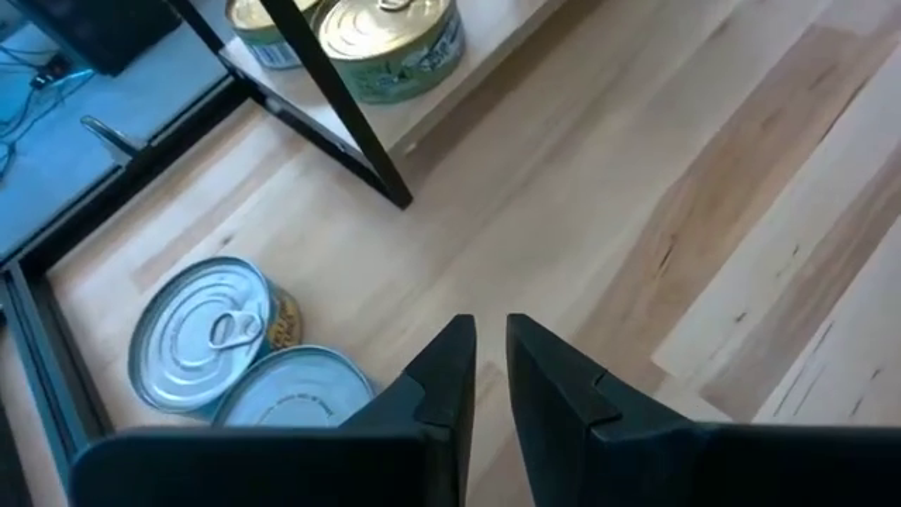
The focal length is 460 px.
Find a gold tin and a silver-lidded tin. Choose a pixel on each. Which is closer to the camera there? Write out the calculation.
Gold tin: at (261, 34), depth ~ 29.6 cm
Silver-lidded tin: at (220, 317), depth ~ 24.2 cm
Depths: 24.2 < 29.6
Answer: silver-lidded tin
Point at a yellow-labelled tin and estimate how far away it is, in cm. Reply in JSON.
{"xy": [392, 40], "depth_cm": 24.0}
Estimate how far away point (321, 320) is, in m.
0.262
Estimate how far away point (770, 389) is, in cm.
18.8
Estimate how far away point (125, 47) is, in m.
2.233
